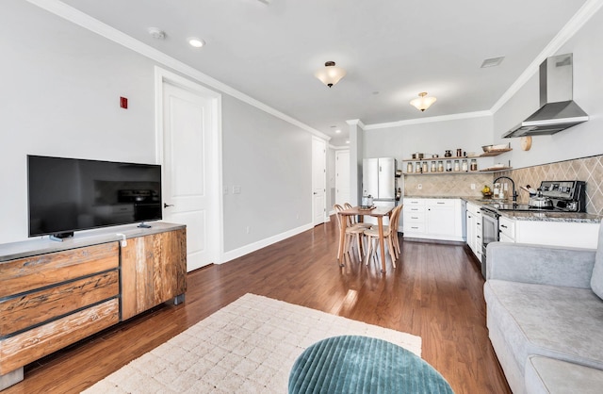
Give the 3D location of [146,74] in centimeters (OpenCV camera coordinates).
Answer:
(-176, -139, 281)

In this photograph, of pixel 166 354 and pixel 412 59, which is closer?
pixel 166 354

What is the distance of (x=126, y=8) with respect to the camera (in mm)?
2197

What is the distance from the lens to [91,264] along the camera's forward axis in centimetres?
188

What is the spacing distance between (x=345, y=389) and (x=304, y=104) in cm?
456

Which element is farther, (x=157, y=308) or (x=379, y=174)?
(x=379, y=174)

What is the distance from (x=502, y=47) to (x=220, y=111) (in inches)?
146

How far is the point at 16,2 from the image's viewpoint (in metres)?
1.92

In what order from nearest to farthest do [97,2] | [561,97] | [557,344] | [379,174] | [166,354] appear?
[557,344] → [166,354] → [97,2] → [561,97] → [379,174]

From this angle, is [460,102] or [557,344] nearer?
[557,344]

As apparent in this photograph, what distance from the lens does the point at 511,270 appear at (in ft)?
5.63

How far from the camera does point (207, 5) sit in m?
2.16

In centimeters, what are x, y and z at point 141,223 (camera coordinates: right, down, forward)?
(-166, 28, 257)

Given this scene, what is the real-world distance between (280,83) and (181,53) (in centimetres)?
141

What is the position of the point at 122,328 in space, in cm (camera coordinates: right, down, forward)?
(-153, 112, 211)

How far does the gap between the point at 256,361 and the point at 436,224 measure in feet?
14.9

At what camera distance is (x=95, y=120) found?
2369 mm

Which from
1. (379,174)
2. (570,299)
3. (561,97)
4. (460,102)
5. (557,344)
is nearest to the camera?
(557,344)

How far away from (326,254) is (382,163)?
278cm

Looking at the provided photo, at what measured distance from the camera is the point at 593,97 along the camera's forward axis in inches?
88.6

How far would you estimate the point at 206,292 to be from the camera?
280 centimetres

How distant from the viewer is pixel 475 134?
5.42 meters

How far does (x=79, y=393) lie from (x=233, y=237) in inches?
105
